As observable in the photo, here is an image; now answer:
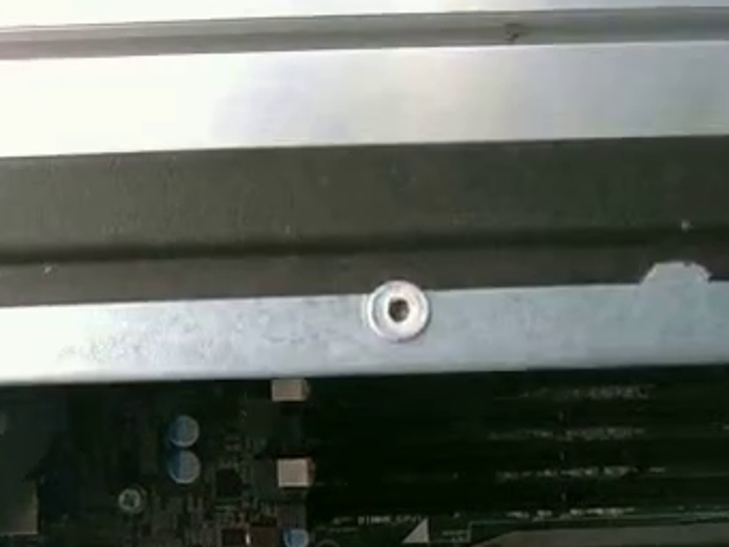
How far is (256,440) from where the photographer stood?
21.4 cm

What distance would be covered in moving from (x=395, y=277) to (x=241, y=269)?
1.3 cm

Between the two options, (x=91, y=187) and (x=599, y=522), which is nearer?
(x=91, y=187)

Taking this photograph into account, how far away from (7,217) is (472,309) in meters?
0.038

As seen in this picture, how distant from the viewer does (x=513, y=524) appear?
0.716 ft

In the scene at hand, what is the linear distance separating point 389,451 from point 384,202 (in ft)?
0.506

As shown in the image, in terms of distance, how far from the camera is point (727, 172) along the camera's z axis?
7.2 cm

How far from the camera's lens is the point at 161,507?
20.9 cm

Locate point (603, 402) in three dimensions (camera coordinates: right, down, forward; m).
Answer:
(0.060, 0.033, 0.222)

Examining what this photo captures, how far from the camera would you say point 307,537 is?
210 millimetres

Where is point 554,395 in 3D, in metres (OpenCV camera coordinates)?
(0.048, 0.031, 0.221)

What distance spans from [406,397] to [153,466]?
67 mm

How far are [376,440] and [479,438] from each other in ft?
0.086

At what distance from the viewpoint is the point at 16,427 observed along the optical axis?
0.138 metres

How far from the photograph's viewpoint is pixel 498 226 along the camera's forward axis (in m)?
0.070

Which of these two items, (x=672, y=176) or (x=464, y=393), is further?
(x=464, y=393)

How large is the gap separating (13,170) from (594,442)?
0.184 m

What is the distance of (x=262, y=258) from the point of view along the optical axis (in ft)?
0.227

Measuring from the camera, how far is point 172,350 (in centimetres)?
6.8

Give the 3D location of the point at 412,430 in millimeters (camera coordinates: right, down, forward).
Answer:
(12, 40, 216)

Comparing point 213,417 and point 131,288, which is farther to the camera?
point 213,417
